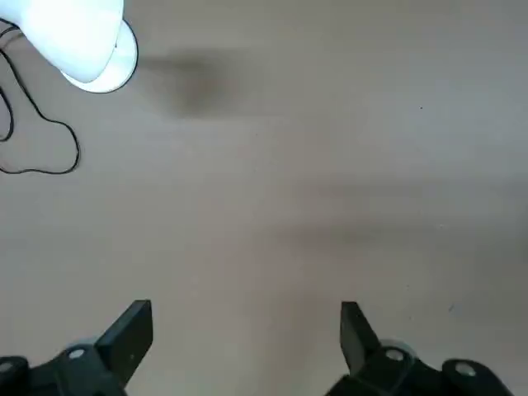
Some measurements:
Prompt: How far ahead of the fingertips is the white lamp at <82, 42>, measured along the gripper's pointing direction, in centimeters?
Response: The approach depth from the fingertips to the white lamp at <82, 42> is about 15 cm.

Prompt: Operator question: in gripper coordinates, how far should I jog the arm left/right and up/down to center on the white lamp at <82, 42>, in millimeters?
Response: To center the white lamp at <82, 42> on the tool axis, the gripper moves 158 mm left and 176 mm up.

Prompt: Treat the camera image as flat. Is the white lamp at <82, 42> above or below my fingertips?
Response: In the camera image, the white lamp at <82, 42> is above the fingertips.

